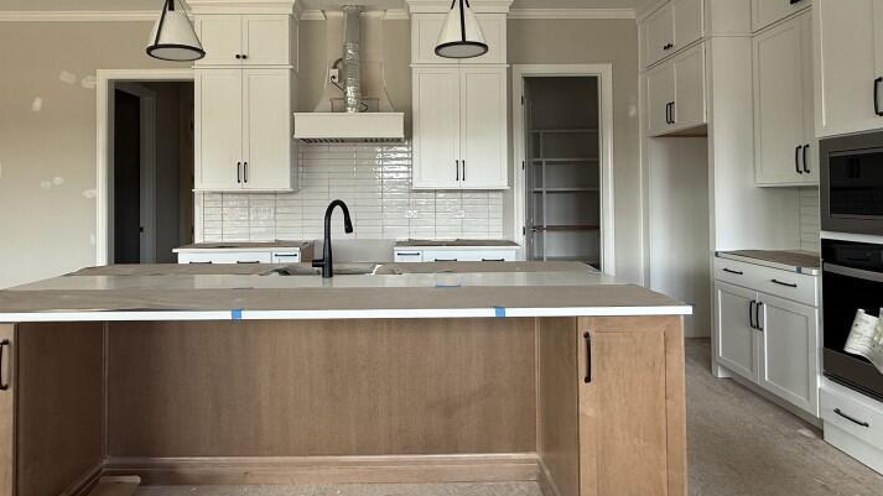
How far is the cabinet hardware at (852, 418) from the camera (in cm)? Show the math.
Opposite edges: (832, 410), (869, 427)
Actual size ≈ 19.5 cm
Apparent size = sqrt((869 - 832)^2 + (427 - 410)^2) = 41 px
Focal length ≈ 510 px
Distance from the camera = focal length * actual size / apparent size = 510 * 19.5 / 41 = 242.6 cm
